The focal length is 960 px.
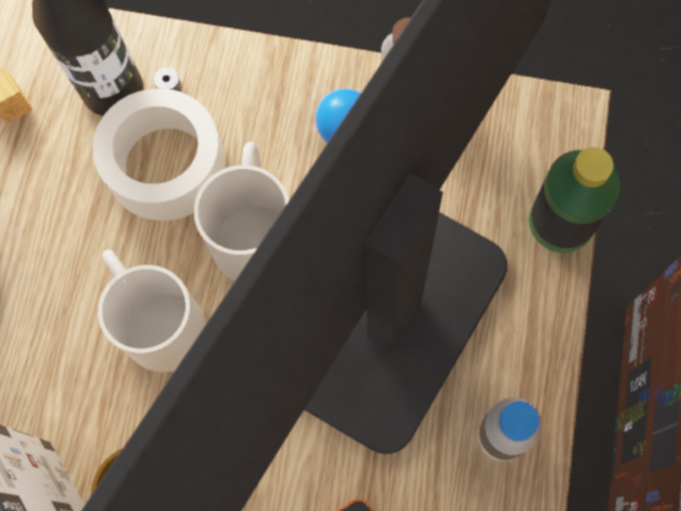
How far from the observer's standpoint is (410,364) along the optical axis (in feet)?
2.767

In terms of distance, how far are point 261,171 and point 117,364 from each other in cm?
21.8

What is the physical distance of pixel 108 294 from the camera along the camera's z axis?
0.797 m

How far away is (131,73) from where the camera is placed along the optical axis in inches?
35.39

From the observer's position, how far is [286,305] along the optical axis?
1.611 feet

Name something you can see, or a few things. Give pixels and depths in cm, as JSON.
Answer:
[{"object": "mug", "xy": [148, 314], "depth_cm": 87.1}, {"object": "bottle", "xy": [80, 32], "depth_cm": 79.8}, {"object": "block", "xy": [4, 94], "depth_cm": 90.3}, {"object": "gear", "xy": [168, 80], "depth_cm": 93.9}]

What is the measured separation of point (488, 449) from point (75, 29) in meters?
0.484

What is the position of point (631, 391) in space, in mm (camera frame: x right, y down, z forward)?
(473, 222, 1522)

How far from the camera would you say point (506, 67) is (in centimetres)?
77.5

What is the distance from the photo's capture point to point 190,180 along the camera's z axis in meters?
0.861

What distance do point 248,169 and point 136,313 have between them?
17.4 cm

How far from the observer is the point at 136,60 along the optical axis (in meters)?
0.952

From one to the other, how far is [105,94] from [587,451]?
1.047m

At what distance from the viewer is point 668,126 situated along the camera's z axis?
1754 mm

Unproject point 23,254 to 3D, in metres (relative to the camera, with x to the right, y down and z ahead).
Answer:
(-0.286, 0.000, 0.896)
